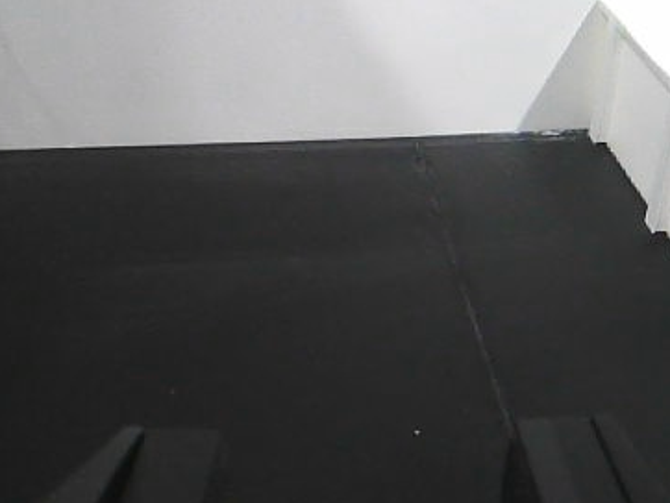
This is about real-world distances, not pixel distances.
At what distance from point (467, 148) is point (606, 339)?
0.805ft

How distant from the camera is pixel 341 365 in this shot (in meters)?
0.53

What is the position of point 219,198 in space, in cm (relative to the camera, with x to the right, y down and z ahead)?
(-8.5, -3.9, 67.7)

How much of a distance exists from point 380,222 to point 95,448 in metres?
0.26

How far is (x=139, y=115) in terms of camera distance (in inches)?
28.88

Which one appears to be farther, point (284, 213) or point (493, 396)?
point (284, 213)

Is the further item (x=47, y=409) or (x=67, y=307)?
(x=67, y=307)

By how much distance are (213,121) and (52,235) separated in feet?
0.56

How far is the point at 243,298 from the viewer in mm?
578

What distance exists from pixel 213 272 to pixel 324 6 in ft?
0.76

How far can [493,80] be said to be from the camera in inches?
29.12

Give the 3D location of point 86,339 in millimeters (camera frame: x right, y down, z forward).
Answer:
(-146, 52, 548)

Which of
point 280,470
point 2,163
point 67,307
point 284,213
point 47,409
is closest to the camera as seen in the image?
point 280,470

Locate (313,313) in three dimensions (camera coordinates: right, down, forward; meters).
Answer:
(-0.013, 0.038, 0.566)

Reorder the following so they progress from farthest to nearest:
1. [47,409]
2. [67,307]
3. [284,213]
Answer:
[284,213]
[67,307]
[47,409]

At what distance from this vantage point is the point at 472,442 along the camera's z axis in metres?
0.47

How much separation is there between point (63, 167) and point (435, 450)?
0.40 m

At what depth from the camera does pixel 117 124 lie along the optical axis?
73.7 cm

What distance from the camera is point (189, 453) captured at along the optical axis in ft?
0.36

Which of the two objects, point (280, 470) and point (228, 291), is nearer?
point (280, 470)

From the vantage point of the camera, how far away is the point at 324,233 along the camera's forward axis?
0.64 m

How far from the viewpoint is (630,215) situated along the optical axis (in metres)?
0.65

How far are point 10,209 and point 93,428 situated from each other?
242 millimetres
